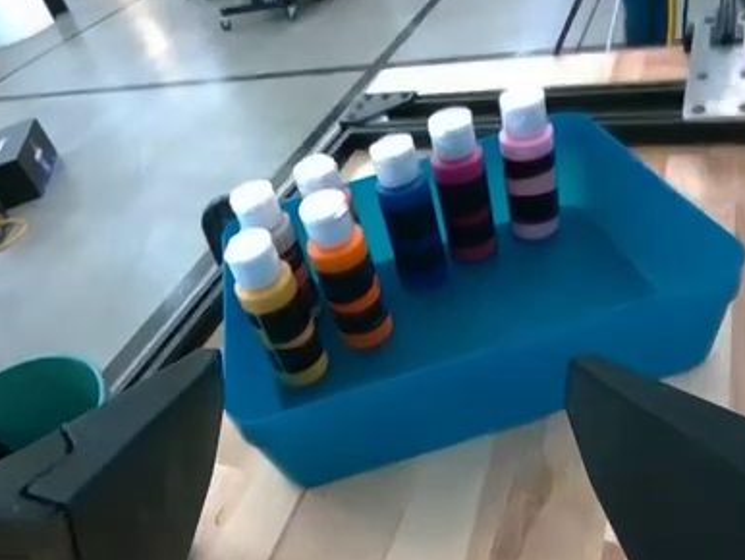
Horizontal alignment with the blue tray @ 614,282 requires moving which way, left or right?

Right.

Is my end effector aligned on the white cap @ 392,153 inside 0.009m?

No.

how far till the fingertips are even with the white cap @ 392,153

About 0.276m.

Estimate the left/right move needed to align the gripper with the small purple bottle @ 460,176.

Right 0.064m.

